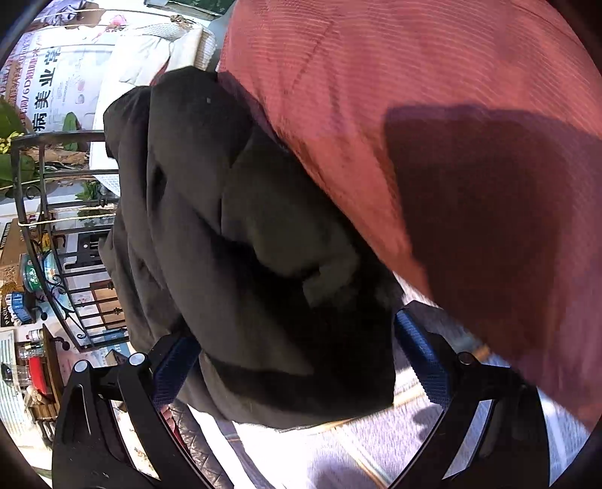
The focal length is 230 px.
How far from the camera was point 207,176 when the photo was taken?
3.66 inches

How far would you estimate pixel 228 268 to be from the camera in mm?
98

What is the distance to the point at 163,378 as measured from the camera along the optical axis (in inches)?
2.63

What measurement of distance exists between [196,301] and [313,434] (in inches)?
8.02

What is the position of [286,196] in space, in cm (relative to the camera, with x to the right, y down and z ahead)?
(-0.5, -1.9, 9.4)

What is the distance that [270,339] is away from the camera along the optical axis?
9.6cm

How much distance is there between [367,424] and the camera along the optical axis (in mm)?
141

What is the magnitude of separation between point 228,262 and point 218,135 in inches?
2.27

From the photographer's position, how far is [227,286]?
96 mm

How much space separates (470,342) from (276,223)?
0.12 m

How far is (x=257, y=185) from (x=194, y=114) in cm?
5.2

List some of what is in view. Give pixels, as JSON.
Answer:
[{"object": "red quilt", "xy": [414, 113]}]

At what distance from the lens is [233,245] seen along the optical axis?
102 mm

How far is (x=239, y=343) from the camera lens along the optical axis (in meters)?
0.10

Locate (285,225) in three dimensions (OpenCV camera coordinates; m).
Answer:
(-0.005, -0.007, 0.095)
